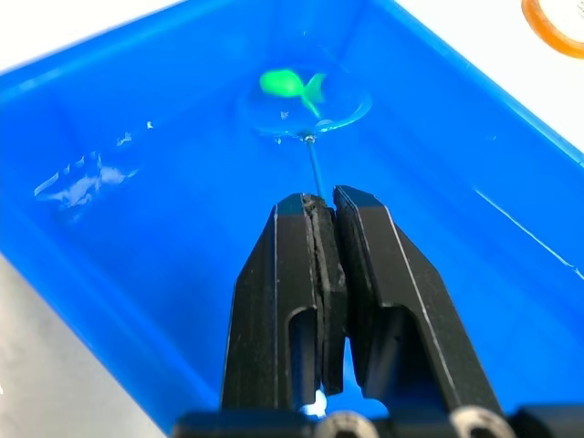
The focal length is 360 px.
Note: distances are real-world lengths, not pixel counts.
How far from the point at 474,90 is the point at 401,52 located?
0.042 meters

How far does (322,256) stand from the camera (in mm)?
68

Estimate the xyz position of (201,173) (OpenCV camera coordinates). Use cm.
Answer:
(-4.4, -2.1, 17.4)

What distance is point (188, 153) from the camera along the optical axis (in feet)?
0.578

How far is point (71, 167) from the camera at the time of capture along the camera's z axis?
15.5 centimetres

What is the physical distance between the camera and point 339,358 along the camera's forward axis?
0.217 ft

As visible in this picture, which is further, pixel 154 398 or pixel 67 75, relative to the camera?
pixel 67 75

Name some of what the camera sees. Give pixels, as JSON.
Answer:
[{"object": "net", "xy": [305, 99]}]

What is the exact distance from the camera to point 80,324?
8.6cm

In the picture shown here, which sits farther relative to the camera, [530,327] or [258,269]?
[530,327]

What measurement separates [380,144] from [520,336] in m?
0.123

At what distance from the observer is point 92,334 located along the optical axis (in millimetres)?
86

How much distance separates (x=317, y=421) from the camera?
2.11 inches

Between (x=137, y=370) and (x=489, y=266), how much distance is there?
0.178 metres

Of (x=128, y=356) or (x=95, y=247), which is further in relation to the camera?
(x=95, y=247)

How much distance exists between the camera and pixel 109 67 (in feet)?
0.445

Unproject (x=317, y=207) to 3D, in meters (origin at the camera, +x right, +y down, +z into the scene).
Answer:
(0.006, -0.002, 0.082)
